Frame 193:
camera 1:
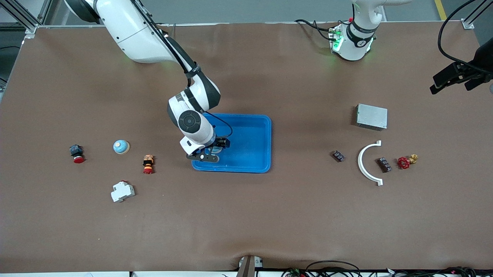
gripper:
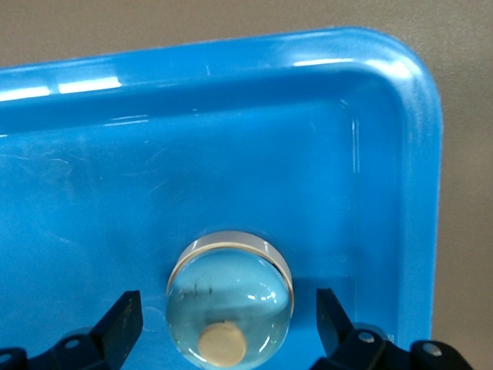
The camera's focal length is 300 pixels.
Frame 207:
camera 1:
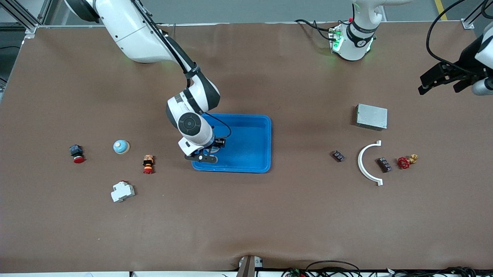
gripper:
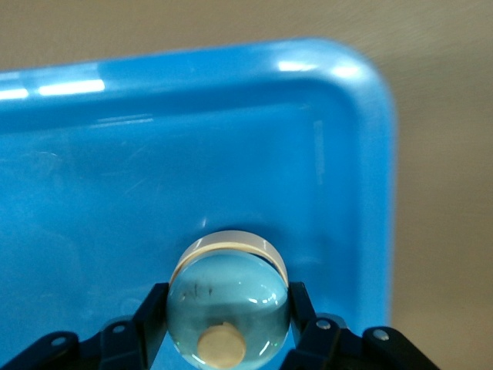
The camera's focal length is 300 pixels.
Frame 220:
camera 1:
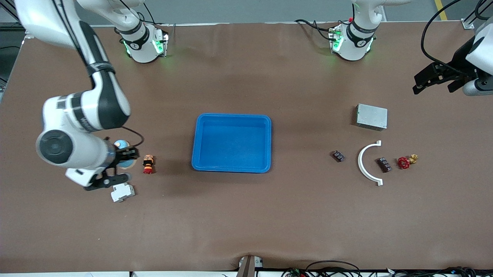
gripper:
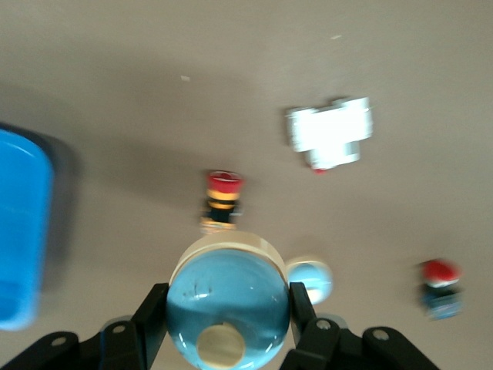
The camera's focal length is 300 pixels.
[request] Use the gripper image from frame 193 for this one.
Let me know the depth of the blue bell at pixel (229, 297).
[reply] 12.4 cm
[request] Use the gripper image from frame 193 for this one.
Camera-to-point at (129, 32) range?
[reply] 13.5 cm
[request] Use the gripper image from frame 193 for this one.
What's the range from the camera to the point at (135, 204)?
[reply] 15.2 cm
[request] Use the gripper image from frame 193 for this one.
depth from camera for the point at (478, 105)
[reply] 13.6 cm
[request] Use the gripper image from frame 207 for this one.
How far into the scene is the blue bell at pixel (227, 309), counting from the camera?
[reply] 12.1 cm
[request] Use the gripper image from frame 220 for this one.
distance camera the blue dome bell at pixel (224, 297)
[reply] 12.2 cm
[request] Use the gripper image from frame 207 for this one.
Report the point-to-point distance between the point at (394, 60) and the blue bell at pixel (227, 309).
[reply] 13.6 cm
